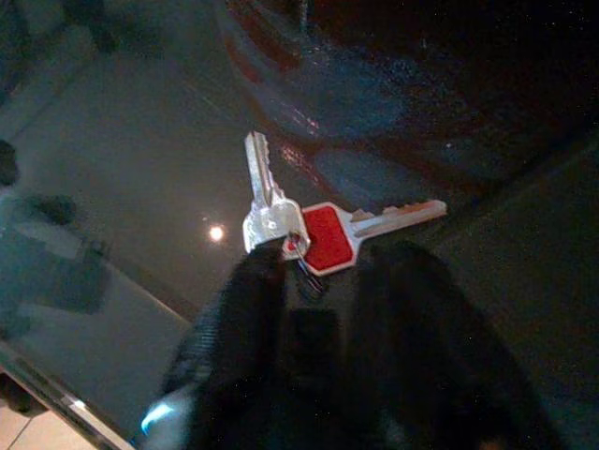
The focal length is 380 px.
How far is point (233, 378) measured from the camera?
6.1 cm

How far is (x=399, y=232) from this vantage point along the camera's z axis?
12.3cm

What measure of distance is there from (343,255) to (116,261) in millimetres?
80

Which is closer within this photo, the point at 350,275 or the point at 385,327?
the point at 385,327

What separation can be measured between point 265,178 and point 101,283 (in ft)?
0.23

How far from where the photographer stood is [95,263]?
133mm

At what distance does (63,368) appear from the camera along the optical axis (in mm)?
122

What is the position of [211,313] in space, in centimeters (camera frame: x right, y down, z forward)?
(-1.7, 1.8, 7.2)

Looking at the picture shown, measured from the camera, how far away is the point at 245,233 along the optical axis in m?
0.12

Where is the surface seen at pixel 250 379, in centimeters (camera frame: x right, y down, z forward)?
(-0.8, 2.6, 6.3)

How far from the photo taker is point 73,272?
0.13 m

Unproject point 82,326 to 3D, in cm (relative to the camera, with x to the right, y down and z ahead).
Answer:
(-7.3, 3.6, 12.6)

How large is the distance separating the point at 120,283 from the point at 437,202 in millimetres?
112

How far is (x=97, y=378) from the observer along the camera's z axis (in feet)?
0.40

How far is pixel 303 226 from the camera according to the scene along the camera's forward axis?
0.11 meters

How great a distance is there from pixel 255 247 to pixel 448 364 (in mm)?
60

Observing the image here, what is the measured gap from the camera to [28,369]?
0.12m

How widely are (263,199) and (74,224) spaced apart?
0.248ft

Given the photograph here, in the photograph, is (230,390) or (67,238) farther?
(67,238)

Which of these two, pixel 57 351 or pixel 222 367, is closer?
pixel 222 367

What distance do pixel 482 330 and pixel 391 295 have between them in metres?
0.02
